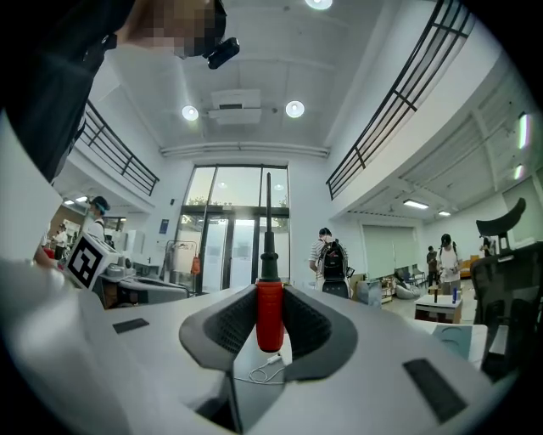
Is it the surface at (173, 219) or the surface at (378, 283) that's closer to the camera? The surface at (378, 283)
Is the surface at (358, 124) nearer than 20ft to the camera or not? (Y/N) Y
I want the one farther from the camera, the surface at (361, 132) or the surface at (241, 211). The surface at (241, 211)
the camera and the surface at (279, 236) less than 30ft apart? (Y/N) Y
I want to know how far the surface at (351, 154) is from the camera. About 8.7ft
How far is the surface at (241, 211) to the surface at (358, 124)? About 12.9ft
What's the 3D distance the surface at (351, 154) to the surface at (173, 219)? About 17.5ft
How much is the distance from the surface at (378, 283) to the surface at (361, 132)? About 12.6ft
